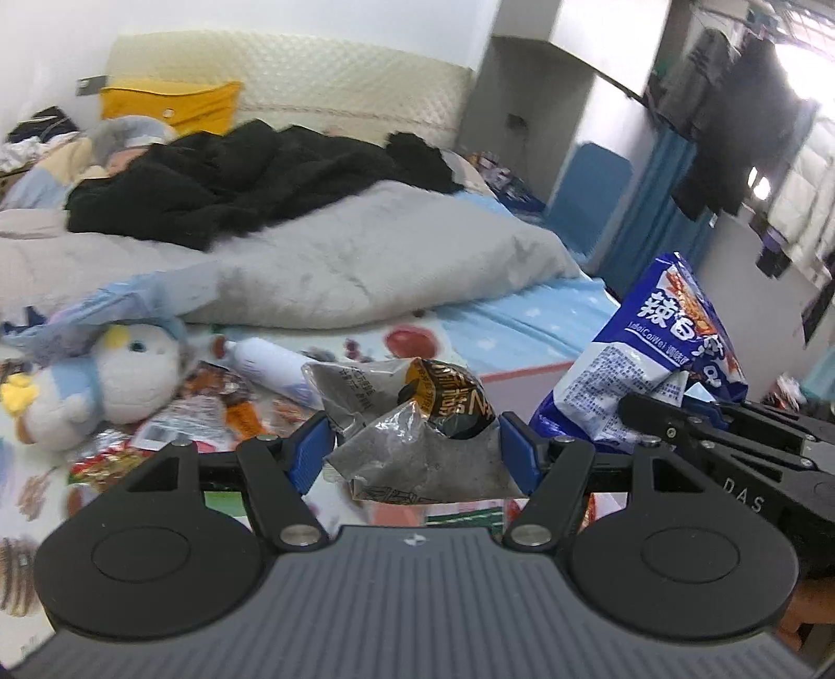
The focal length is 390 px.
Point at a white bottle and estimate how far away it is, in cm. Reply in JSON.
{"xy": [262, 361], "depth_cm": 46.6}
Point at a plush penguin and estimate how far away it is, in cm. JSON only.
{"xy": [129, 375], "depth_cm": 34.0}
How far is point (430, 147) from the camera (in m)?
1.42
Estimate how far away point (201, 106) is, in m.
1.23
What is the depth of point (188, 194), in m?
0.59
